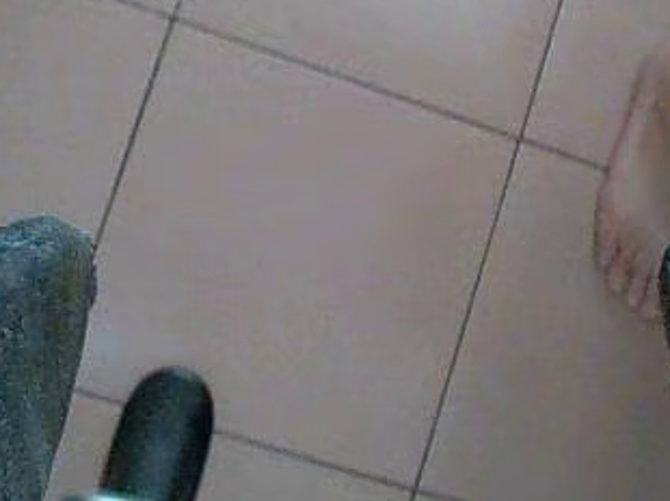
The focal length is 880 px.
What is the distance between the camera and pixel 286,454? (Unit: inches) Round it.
27
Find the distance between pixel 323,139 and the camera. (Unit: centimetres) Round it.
70
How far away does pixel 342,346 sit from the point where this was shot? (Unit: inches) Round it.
28
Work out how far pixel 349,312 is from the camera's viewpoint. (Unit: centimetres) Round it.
70
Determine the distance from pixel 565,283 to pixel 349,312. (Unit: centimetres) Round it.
18
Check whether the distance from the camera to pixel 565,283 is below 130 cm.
yes
